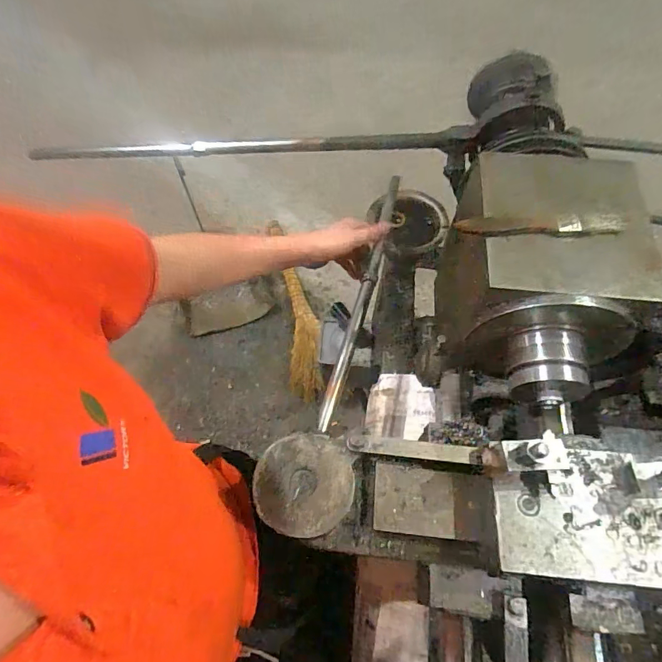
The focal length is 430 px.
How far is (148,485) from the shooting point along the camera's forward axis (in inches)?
10.83

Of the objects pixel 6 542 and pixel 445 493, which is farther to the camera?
pixel 445 493

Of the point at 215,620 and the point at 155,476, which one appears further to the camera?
the point at 215,620

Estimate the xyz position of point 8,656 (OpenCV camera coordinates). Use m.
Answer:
(-0.128, 0.129, 0.162)

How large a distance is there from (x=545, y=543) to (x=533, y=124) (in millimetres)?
477

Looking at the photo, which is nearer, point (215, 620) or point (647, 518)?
point (215, 620)

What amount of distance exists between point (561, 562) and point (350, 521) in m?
0.189

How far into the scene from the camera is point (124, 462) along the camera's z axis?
258 mm

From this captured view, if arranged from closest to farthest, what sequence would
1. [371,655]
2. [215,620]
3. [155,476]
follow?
[155,476], [215,620], [371,655]

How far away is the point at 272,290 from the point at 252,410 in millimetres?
467

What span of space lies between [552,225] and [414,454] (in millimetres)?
252

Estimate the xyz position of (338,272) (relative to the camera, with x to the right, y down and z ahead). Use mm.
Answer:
(25, -216, 1624)

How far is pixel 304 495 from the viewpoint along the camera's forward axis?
0.418 metres

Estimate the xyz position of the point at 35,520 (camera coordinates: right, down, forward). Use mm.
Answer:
(-115, 74, 162)

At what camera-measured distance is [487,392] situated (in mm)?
548

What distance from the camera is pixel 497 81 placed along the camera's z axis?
634 mm

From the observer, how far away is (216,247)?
0.490 meters

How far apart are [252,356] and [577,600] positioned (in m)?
1.198

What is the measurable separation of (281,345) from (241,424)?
0.972ft

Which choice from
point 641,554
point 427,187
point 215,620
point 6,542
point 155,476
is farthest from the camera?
point 427,187

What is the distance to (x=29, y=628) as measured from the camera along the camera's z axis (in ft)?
0.553

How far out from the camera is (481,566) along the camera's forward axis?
1.350 feet

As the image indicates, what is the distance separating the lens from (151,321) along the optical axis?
1474 mm
